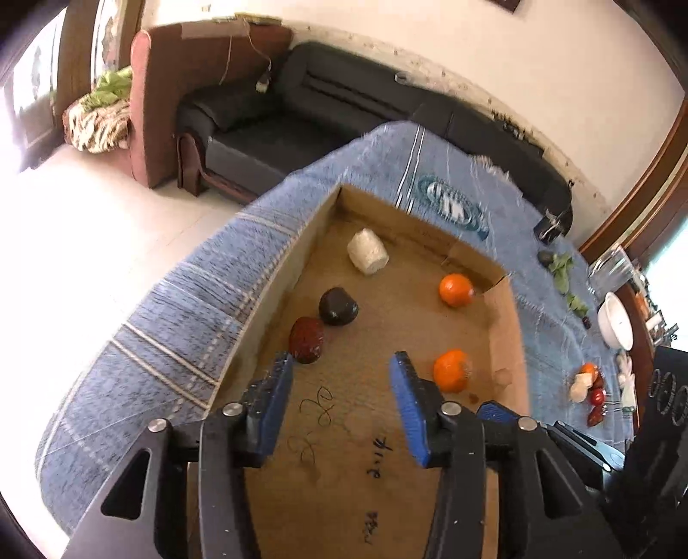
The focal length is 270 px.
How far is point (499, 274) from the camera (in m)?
0.25
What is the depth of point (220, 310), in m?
0.16
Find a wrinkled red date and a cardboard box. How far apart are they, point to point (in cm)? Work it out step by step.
Wrinkled red date: pixel (306, 336), depth ≈ 16.1 cm
Cardboard box: pixel (342, 488), depth ≈ 12.2 cm
Difference in the image plane ≈ 8.9 cm
Depth difference = 16.1 − 12.2 = 3.9 cm
Straight-line distance = √(difference in the image plane² + depth difference²) = √(8.9² + 3.9²) = 9.7 cm
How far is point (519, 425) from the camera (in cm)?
6.5
